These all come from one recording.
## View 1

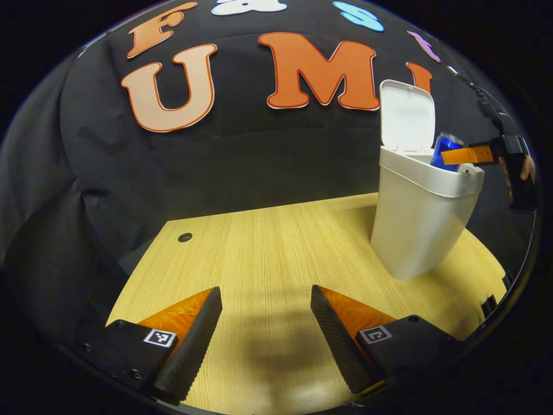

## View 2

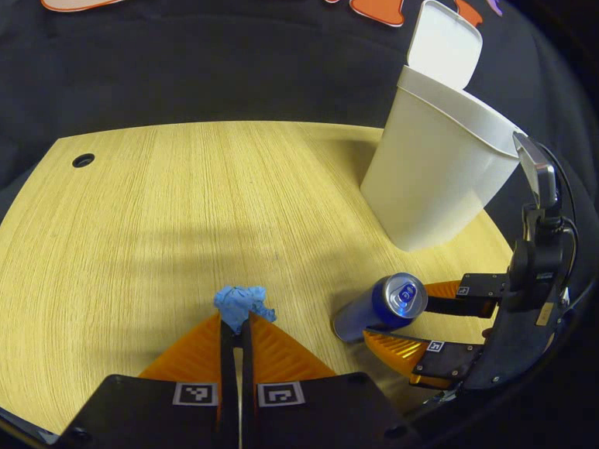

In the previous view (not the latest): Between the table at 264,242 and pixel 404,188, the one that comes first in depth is pixel 404,188.
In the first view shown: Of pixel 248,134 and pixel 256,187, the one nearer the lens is pixel 248,134.
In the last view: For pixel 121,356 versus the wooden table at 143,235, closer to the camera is pixel 121,356.
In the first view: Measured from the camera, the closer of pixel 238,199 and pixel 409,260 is pixel 409,260.
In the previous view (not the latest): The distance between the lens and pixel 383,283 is 322 mm.
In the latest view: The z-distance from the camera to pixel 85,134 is 366 mm.
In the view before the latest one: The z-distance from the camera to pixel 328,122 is 462 mm.
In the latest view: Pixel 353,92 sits 498 mm from the camera.
